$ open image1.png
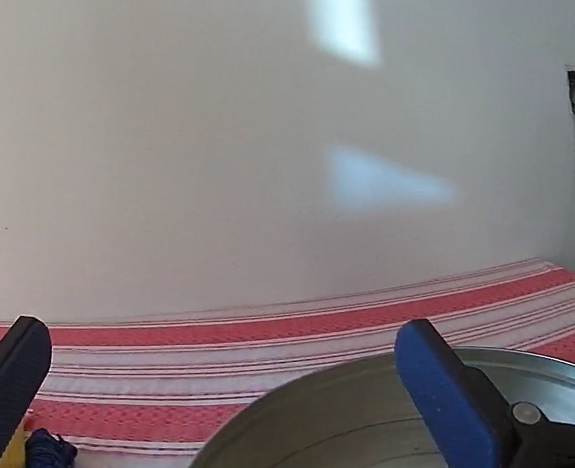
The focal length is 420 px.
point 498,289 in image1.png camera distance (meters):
0.523
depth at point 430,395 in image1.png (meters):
0.093
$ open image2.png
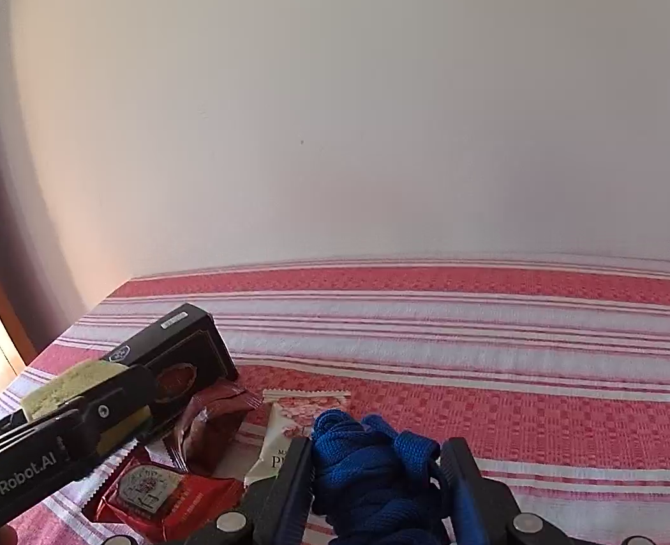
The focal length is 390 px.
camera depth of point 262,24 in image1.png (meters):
0.480
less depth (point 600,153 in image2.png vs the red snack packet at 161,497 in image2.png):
red snack packet at 161,497 in image2.png
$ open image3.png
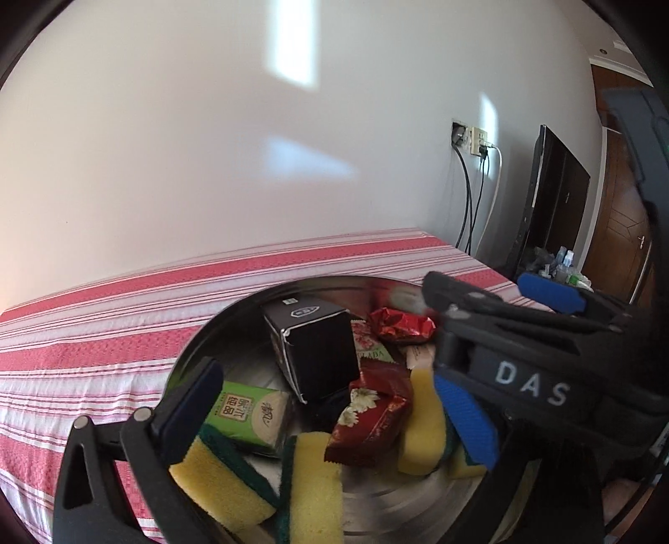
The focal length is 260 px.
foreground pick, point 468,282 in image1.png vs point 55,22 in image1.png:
point 55,22 in image1.png
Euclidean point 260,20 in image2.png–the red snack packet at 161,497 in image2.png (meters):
0.420
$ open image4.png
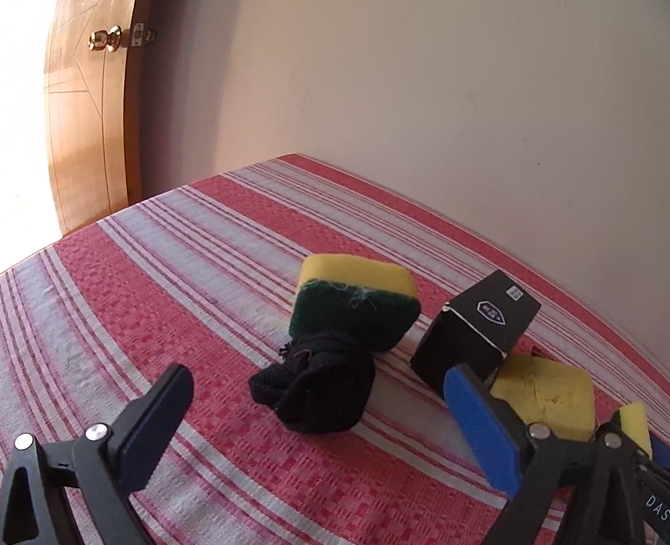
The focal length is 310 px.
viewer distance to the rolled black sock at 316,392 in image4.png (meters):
0.119
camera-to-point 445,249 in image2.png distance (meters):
0.395
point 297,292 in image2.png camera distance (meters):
0.375
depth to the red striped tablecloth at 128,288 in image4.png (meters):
0.178
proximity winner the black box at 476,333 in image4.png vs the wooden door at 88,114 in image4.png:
black box
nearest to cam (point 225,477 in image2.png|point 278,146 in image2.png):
point 225,477 in image2.png
